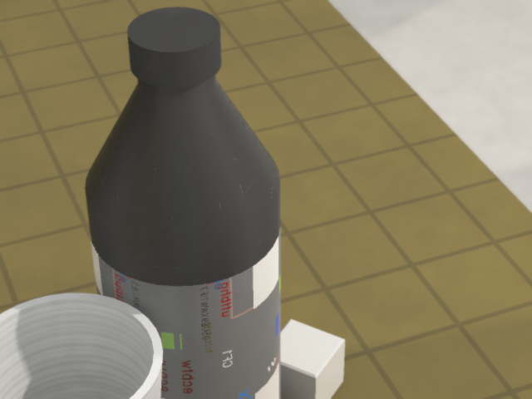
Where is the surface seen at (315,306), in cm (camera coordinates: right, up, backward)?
(2.4, -5.1, -58.3)

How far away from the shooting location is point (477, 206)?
0.65 metres

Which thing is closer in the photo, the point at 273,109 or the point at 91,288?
the point at 91,288

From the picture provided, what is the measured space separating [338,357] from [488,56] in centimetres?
165.6

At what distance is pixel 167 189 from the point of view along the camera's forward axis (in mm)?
401

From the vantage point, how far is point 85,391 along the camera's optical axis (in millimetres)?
450

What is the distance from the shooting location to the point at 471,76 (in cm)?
206.2

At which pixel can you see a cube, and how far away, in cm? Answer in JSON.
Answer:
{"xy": [309, 362], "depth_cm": 51.5}

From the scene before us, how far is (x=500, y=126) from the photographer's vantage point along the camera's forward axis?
194.0cm

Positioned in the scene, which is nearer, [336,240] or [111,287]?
[111,287]

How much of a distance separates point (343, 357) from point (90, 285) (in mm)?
138

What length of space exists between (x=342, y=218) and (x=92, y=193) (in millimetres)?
240

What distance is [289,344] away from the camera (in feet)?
1.72

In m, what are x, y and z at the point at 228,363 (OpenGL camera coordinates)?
(-0.014, -0.059, -0.441)

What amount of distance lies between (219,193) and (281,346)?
0.450 ft

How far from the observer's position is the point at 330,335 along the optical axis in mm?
528

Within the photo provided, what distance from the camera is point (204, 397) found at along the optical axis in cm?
44.8
